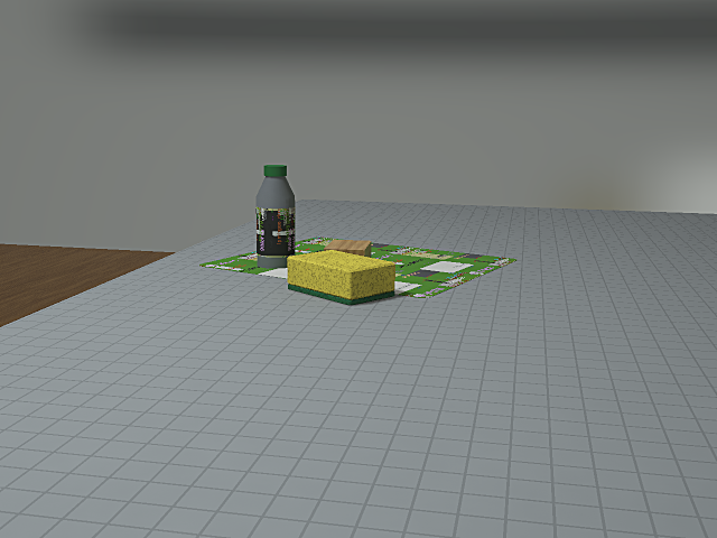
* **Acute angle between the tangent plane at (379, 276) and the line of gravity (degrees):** 0
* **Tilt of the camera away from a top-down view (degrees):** 79
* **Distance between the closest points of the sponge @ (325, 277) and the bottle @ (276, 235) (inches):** 3.9
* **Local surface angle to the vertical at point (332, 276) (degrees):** 0
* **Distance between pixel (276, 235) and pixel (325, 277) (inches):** 7.3
